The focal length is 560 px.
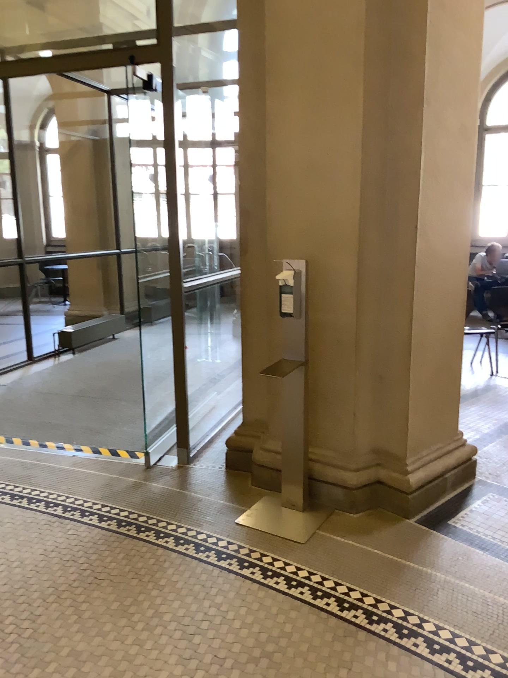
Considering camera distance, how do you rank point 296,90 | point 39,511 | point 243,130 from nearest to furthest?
point 296,90 → point 39,511 → point 243,130

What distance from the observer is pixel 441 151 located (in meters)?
2.85

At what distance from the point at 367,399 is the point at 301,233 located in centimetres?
97

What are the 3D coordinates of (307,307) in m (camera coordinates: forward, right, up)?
(2.89, 0.27, 0.15)

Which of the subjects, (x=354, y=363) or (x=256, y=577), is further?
(x=354, y=363)

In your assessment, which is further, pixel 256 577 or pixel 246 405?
pixel 246 405

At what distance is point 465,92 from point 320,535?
2.38m

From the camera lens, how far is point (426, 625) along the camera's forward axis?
2.16m

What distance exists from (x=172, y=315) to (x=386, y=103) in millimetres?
1656

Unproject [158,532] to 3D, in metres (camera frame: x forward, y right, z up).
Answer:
(2.82, -0.48, -0.98)

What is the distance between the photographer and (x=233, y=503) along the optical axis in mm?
3100

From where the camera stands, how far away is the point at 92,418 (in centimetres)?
441

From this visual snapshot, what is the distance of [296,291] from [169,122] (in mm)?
1302

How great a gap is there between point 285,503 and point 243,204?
68.9 inches

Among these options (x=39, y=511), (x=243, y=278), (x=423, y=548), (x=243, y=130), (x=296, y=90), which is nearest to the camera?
(x=423, y=548)

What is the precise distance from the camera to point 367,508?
118 inches

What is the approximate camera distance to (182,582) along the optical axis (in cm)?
243

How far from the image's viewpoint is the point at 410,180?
275 cm

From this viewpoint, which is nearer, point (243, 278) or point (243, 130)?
point (243, 130)

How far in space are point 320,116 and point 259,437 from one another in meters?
1.85

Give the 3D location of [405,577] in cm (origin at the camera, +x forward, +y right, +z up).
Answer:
(245, 65, -105)

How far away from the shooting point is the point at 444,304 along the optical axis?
3.11 meters

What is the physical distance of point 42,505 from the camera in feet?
10.2
